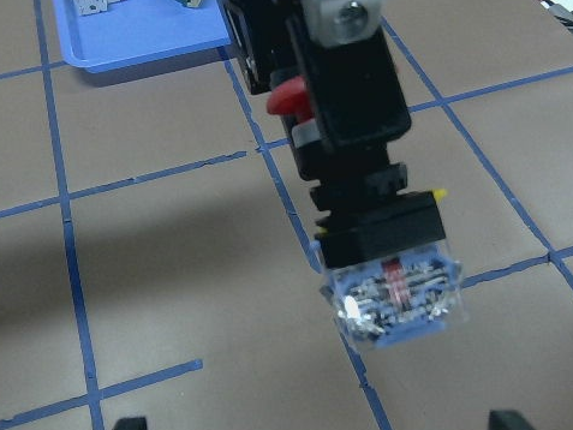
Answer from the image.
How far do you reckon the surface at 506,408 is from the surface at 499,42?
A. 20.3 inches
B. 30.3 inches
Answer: A.
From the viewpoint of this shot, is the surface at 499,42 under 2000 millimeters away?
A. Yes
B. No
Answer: A.
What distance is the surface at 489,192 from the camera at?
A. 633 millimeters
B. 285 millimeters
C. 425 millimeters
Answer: A.
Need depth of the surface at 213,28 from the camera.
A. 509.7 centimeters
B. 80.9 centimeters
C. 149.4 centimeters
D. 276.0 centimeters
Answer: B.
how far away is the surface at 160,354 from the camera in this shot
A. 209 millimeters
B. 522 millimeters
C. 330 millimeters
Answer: B.
